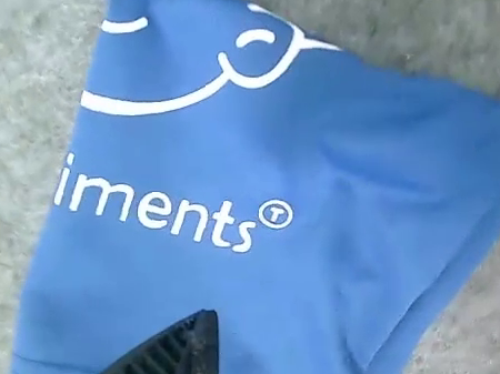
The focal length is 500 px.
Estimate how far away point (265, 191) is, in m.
0.182
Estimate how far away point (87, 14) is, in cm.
18.0
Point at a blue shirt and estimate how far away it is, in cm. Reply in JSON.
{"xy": [331, 201], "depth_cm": 17.9}
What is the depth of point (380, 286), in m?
0.198
